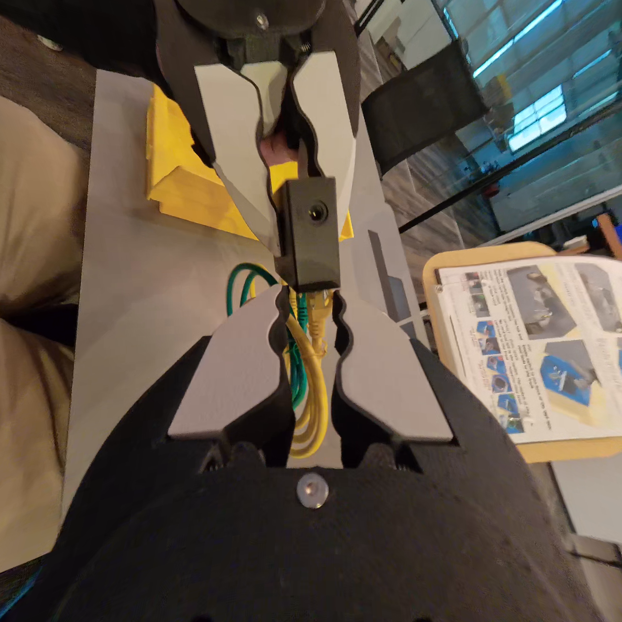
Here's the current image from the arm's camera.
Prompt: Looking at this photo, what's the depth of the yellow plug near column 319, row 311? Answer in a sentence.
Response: The yellow plug near column 319, row 311 lies at roughly 14.7 centimetres from the camera.

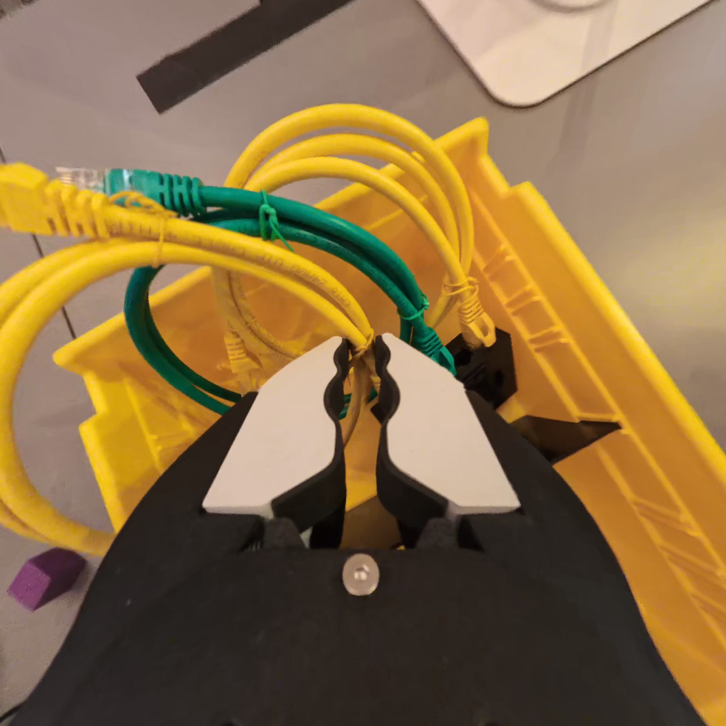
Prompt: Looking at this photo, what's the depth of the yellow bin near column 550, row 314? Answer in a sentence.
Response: The yellow bin near column 550, row 314 lies at roughly 14.2 centimetres from the camera.

